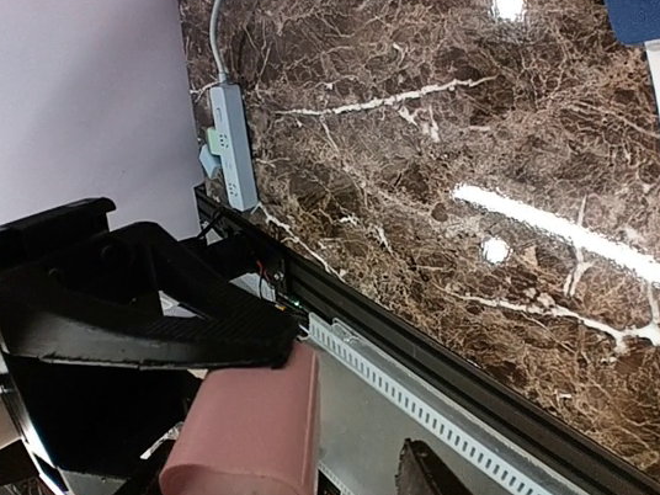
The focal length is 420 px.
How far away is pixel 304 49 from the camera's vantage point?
388 mm

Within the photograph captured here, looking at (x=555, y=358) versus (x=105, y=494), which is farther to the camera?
(x=555, y=358)

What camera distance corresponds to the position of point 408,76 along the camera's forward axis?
30.7 cm

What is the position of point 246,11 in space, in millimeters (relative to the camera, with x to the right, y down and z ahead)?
(-93, -278, 438)

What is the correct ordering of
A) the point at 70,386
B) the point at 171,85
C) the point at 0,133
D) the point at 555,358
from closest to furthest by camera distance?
1. the point at 70,386
2. the point at 555,358
3. the point at 0,133
4. the point at 171,85

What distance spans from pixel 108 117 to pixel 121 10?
18.5 centimetres

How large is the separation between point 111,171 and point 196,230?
217 millimetres

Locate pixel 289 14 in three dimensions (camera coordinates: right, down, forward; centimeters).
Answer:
(-3.7, -23.7, 38.3)

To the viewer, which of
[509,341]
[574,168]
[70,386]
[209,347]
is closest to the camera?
[209,347]

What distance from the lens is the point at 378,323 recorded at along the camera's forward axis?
0.46 m

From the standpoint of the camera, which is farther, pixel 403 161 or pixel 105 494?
pixel 403 161

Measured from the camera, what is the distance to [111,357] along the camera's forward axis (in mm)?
87

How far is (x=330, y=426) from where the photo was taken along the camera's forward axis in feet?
2.17

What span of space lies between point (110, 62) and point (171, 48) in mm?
111

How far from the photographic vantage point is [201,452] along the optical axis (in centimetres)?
6.5

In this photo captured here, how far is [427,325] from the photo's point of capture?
392mm

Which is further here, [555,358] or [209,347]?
[555,358]

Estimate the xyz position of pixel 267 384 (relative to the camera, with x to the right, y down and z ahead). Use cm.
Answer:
(-1.2, 2.8, 8.2)

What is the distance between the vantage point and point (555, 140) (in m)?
0.23

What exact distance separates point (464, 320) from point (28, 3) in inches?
28.71

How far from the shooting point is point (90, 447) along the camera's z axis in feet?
0.37

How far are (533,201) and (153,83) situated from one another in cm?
63.1

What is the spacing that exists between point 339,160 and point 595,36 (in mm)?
269
